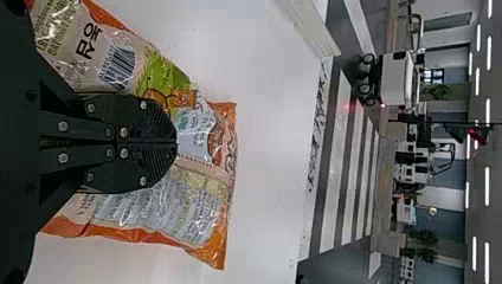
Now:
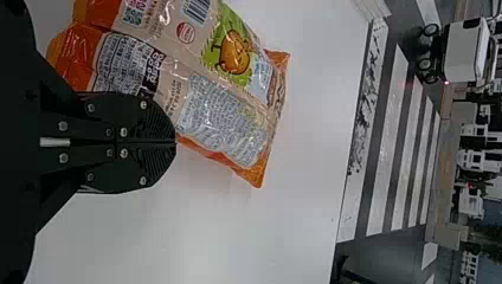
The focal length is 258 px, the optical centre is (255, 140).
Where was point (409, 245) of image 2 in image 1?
[357, 257]
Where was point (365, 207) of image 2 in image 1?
[317, 225]
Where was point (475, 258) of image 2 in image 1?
[411, 262]
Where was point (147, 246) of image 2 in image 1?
out of view
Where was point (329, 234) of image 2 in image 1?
out of view
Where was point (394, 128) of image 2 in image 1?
[341, 147]
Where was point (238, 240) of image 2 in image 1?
out of view
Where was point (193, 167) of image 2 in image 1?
[133, 250]
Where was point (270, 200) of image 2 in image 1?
[228, 264]
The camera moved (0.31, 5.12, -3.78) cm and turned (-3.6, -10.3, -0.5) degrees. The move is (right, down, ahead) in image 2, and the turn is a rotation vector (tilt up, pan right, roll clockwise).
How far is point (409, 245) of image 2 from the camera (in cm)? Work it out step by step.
In image 1: (357, 257)
Lens distortion: small
Without the rotation = (357, 257) rotated by (3.6, 10.3, 0.5) degrees = (410, 249)
Shift in y = 249 − 245 = 4 px, too small to triangulate
Depth by eye ≈ 430.4 cm
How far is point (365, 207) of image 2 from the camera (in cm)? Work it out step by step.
In image 1: (317, 225)
Lens distortion: small
Without the rotation = (317, 225) rotated by (3.6, 10.3, 0.5) degrees = (366, 213)
Shift in y = 213 − 207 = 6 px, too small to triangulate
Depth by eye ≈ 270.0 cm
